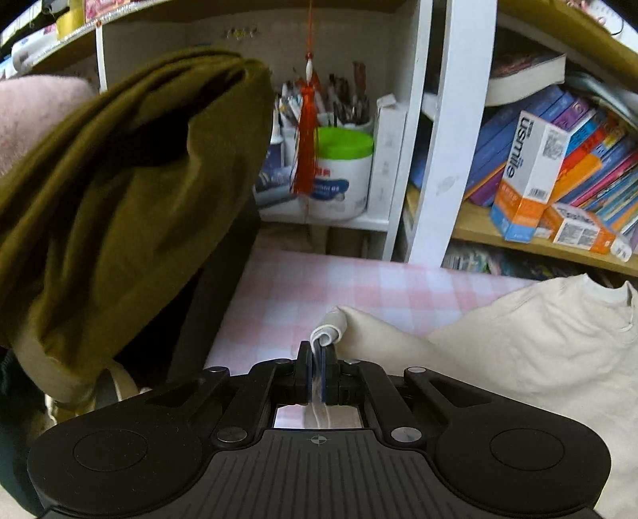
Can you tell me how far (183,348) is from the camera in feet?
0.609

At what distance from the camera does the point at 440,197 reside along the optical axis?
0.852 feet

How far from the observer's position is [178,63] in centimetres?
11.9

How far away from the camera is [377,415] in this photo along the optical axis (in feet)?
0.220

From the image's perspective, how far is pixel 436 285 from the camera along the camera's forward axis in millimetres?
288

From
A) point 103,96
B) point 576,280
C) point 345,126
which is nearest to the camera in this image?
point 103,96

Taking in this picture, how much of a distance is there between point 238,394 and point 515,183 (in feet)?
1.087

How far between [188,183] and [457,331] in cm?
23.3

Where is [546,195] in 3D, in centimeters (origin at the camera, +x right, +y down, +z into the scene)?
(24.6, -8.7, 24.7)

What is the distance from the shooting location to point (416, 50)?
219 millimetres

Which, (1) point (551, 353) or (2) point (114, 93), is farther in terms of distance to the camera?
(1) point (551, 353)

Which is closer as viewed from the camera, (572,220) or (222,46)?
(572,220)

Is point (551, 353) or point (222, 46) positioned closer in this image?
point (551, 353)

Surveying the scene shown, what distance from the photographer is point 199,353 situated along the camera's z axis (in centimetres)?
20.6

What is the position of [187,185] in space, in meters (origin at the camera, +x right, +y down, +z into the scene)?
(-0.063, -0.043, 0.128)

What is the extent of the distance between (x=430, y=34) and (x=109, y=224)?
1.009 feet

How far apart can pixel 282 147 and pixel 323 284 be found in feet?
0.716

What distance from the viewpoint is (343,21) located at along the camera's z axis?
34.9cm

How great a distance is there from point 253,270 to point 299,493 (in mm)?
263

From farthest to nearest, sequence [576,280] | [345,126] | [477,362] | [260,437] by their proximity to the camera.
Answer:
[345,126], [576,280], [477,362], [260,437]

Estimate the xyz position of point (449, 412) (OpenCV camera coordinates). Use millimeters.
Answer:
(33, 35, 65)

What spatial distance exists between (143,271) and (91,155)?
6.7 cm

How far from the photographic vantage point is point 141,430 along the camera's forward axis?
0.178 ft
